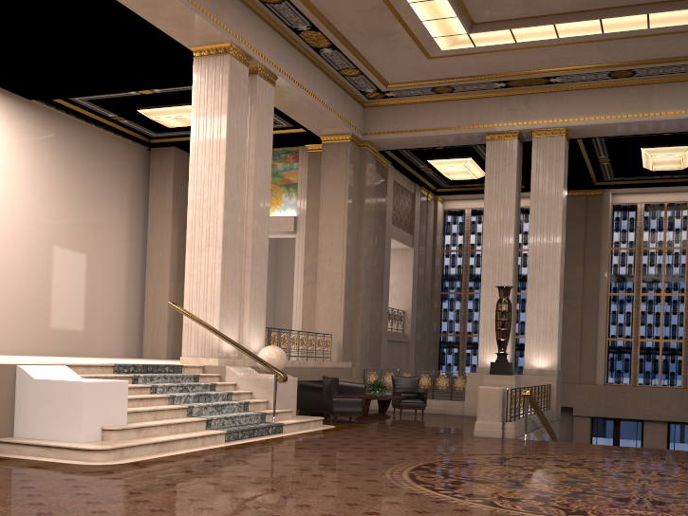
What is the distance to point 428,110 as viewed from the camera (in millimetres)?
19703

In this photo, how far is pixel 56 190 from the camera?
61.0 ft

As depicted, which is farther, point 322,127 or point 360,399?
point 322,127

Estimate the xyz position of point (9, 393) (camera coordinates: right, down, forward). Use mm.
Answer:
(-3709, 1493, 9098)

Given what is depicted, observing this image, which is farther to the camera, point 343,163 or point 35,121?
point 343,163

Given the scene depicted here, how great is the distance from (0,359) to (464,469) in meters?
6.54

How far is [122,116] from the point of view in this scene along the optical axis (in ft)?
63.8

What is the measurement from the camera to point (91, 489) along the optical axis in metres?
6.72

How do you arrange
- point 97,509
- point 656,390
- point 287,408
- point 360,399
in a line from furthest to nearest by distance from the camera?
point 656,390, point 360,399, point 287,408, point 97,509

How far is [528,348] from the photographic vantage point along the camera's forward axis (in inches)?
722

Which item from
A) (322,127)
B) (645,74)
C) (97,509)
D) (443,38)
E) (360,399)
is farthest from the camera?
(322,127)

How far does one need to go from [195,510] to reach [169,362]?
30.9ft

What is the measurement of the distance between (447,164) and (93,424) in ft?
49.5

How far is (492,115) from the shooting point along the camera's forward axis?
19.1 metres

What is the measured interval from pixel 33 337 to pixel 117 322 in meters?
2.95

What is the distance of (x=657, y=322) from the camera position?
24375 millimetres

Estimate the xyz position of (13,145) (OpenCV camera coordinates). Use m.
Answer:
(-6.80, -2.30, 17.42)

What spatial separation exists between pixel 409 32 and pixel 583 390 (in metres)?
12.4

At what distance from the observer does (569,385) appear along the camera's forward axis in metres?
24.0

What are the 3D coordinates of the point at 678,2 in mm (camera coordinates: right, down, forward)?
(5654, -4294, 14877)

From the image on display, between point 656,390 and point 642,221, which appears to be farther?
point 642,221

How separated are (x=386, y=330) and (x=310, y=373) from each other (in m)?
5.27

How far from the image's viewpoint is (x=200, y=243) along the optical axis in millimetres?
14176
